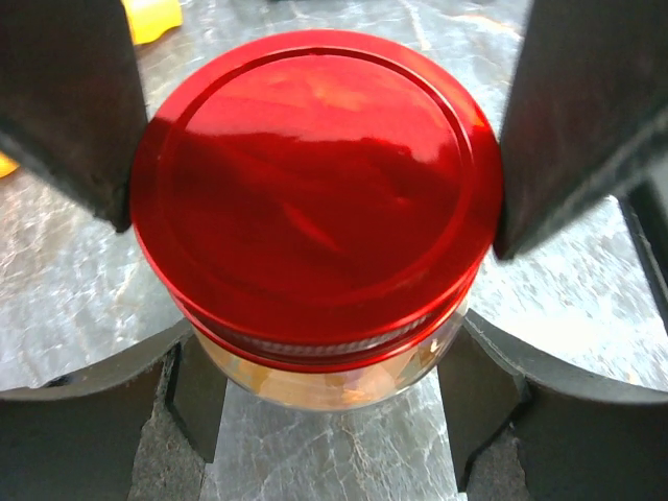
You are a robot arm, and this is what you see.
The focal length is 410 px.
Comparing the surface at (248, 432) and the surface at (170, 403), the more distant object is the surface at (248, 432).
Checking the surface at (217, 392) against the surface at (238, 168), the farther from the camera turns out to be the surface at (217, 392).
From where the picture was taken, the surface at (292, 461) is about 16.5 centimeters away.
